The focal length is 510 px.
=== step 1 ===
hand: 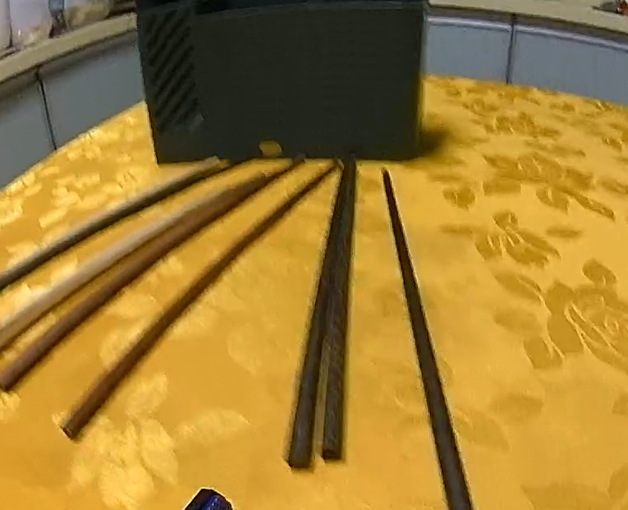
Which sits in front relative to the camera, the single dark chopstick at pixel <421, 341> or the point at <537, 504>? The nearer to the camera, of the single dark chopstick at pixel <421, 341> and the point at <537, 504>, is the point at <537, 504>.
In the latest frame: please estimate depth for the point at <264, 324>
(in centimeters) The image puts the point at <264, 324> at a depth of 21.2 cm.
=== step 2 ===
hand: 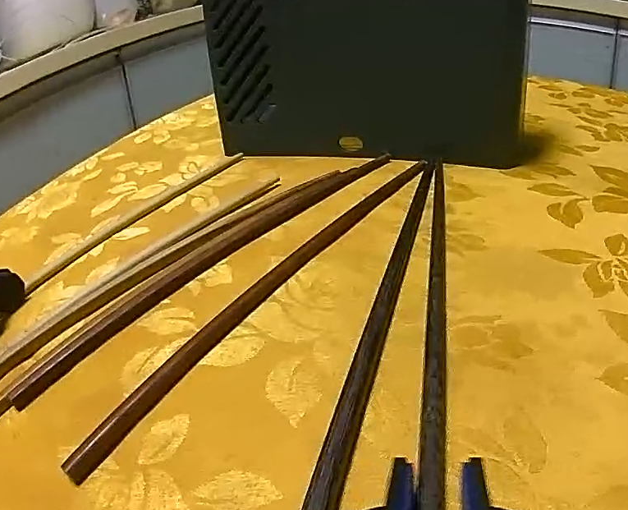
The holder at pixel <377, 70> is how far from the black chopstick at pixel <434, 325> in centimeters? Between the black chopstick at pixel <434, 325> and the holder at pixel <377, 70>, the distance is 18.3 cm.
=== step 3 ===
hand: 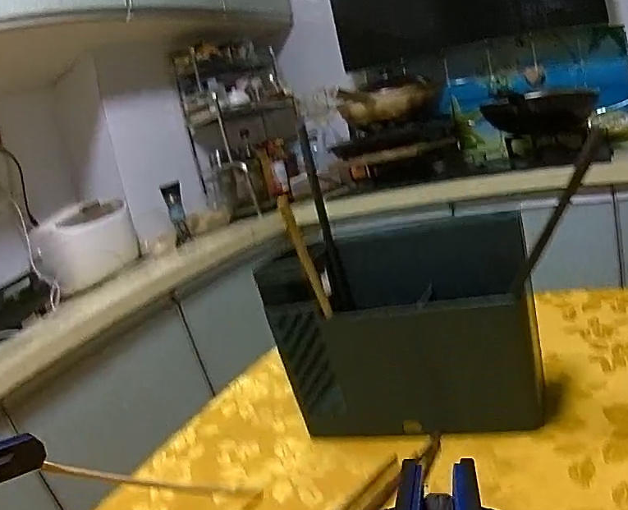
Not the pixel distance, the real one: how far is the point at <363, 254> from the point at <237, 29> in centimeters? The distance of the point at <363, 254> from the point at <237, 29> is about 151.8 cm.
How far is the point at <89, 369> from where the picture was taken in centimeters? The point at <89, 369> appears at a camera distance of 83.2 cm.
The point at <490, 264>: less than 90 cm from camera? Yes
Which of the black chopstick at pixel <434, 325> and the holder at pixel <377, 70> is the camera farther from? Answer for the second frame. Of the black chopstick at pixel <434, 325> and the holder at pixel <377, 70>, the more distant from the viewpoint is the holder.
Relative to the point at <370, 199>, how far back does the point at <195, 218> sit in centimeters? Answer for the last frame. The point at <195, 218> is farther from the camera than the point at <370, 199> by 26.5 cm.
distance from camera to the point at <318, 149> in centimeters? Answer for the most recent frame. From the lens, the point at <318, 149> is about 182.0 cm away.
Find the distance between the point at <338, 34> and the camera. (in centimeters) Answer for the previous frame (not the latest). The depth of the point at <338, 34> is 29.0 cm.
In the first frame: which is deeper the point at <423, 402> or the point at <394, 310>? Measured from the camera, the farther of the point at <423, 402> and the point at <394, 310> is the point at <394, 310>.
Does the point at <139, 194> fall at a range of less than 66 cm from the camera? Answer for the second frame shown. Yes
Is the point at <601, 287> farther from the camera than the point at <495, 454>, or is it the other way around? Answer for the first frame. Depth comparison of the point at <601, 287> and the point at <495, 454>: the farther is the point at <601, 287>.
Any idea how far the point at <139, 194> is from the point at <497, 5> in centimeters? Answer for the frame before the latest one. Taking depth into account, the point at <139, 194> and the point at <497, 5> are 25.3 cm apart.
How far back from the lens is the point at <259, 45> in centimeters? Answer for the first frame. The point at <259, 45> sits 33.0 cm from the camera.
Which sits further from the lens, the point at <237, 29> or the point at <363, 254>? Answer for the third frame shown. In terms of distance to the camera, between the point at <363, 254> and the point at <237, 29> the larger belongs to the point at <237, 29>.
